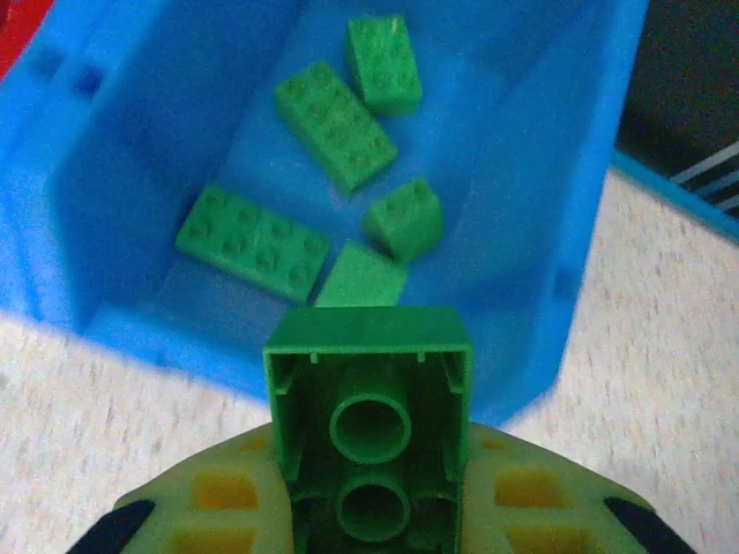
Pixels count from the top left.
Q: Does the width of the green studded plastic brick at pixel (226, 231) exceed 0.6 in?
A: yes
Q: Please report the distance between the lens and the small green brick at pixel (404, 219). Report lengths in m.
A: Somewhere near 0.211 m.
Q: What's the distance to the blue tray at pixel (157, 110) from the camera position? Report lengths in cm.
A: Somewhere near 14.5 cm.
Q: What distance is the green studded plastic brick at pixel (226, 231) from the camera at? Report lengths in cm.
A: Depth: 20.3 cm.
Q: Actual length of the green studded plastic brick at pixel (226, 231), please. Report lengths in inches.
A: I'd guess 2.5 in.
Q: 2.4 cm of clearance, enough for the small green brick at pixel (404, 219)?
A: no
